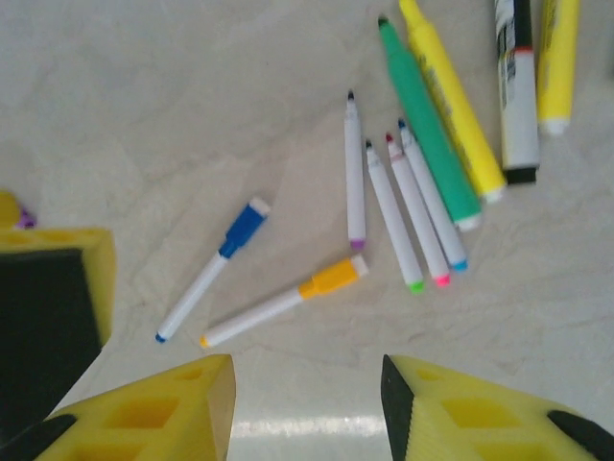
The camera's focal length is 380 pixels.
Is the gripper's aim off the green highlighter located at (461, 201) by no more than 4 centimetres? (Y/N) N
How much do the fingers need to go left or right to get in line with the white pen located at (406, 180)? 5.4 centimetres right
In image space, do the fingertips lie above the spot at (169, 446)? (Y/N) Y
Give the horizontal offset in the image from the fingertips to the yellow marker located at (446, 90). 7.2 centimetres right
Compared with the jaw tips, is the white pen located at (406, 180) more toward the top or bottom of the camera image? Top
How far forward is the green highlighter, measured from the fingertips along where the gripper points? Around 11.2 centimetres
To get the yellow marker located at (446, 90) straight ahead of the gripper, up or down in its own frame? Up
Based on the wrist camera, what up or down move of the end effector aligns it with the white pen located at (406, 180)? 0.8 centimetres up
